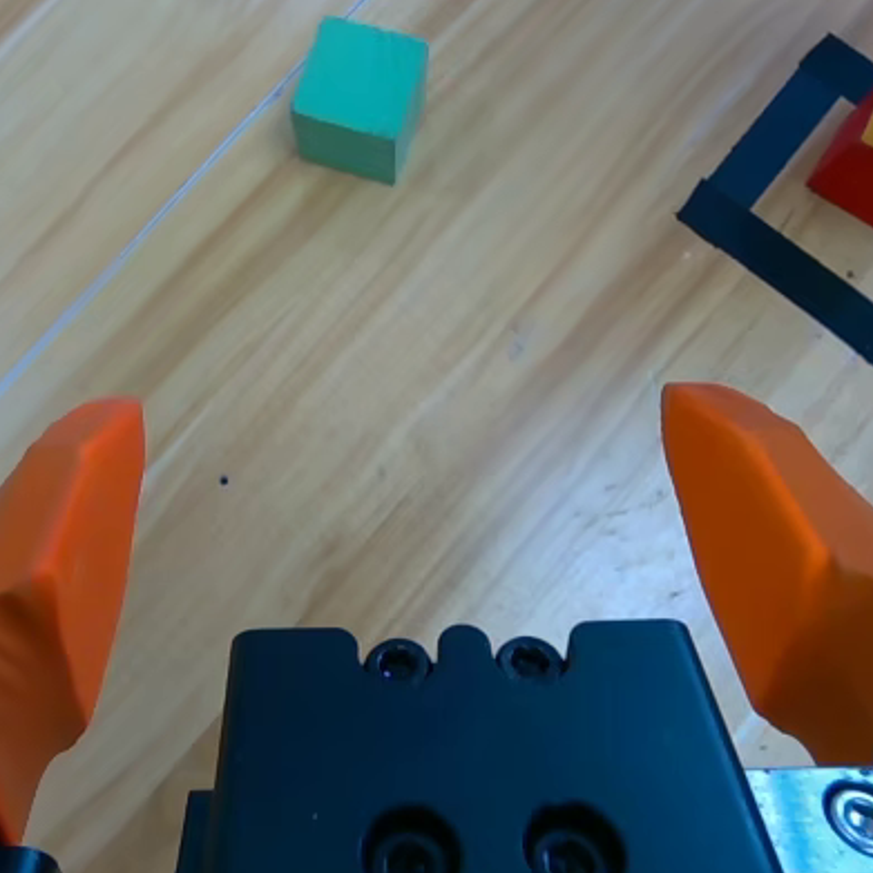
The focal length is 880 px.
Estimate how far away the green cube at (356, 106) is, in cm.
32.2
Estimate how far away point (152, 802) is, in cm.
30.6
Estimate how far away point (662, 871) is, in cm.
6.1
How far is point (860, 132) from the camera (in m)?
0.302
